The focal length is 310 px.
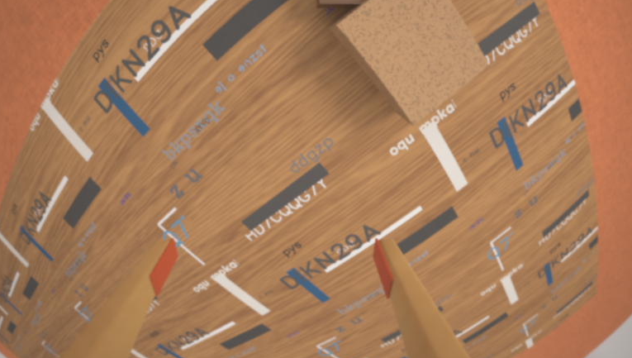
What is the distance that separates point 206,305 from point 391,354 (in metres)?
0.39

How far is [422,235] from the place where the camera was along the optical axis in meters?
0.43

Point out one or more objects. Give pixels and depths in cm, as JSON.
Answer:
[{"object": "box", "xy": [411, 45], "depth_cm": 25.8}]

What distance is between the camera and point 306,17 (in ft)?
0.97

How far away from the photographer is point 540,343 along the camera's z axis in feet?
6.10

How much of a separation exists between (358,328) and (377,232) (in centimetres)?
21.7

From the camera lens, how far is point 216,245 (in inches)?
16.26

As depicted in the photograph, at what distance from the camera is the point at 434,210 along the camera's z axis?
0.41 metres

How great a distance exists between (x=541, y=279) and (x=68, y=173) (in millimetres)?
888

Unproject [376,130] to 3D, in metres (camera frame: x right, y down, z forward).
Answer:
(0.071, -0.057, 0.356)

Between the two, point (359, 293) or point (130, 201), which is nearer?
point (130, 201)

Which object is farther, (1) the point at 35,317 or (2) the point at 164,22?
(1) the point at 35,317

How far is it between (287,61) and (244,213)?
19.8 cm

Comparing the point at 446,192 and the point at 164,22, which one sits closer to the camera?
the point at 164,22

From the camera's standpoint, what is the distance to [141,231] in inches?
15.62

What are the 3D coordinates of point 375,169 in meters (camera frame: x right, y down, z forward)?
(0.074, -0.012, 0.377)

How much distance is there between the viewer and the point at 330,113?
344 millimetres

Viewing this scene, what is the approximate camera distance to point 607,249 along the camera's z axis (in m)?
1.45
